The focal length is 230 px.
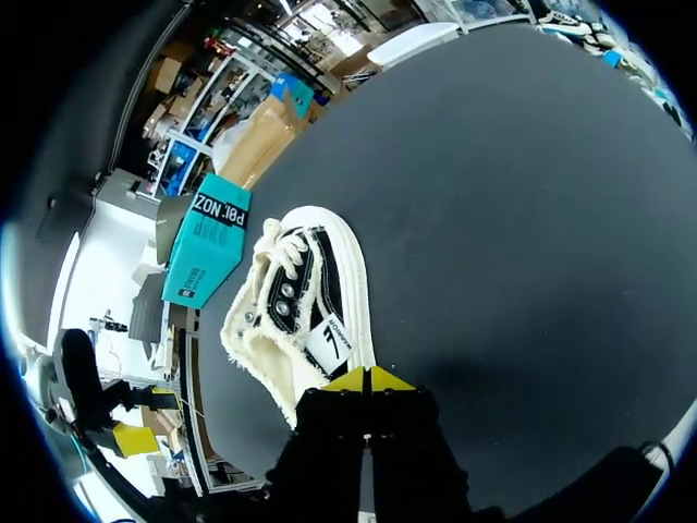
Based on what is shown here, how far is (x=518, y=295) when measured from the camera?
138 millimetres

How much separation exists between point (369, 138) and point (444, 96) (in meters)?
0.13

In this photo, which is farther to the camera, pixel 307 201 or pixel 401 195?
pixel 307 201

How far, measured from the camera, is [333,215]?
0.793 ft

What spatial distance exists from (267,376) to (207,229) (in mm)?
381

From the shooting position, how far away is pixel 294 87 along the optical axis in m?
1.05

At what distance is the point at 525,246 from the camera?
141 millimetres

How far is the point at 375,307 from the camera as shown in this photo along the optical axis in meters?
0.21

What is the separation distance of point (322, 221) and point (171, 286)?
52.7 cm

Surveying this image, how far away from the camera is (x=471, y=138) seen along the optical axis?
19.0 cm

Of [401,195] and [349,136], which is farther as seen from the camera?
[349,136]

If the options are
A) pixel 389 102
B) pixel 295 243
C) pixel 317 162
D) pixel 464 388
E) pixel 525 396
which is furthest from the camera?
pixel 317 162

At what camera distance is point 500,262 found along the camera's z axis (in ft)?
0.50

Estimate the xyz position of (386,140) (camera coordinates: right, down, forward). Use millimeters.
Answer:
(31, -187, 269)

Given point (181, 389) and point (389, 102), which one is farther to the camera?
point (181, 389)

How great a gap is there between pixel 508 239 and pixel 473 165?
0.09 metres

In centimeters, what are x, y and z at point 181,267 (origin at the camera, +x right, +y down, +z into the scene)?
(-41.5, -2.4, 39.9)

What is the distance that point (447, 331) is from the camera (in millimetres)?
165

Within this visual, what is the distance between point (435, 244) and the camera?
191 millimetres

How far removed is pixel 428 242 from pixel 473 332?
0.09m

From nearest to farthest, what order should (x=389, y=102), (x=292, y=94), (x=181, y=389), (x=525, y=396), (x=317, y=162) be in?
(x=525, y=396) → (x=389, y=102) → (x=317, y=162) → (x=181, y=389) → (x=292, y=94)

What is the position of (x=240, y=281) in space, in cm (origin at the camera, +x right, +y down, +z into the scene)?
(-25.4, 0.8, 42.4)

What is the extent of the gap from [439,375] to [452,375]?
11 millimetres
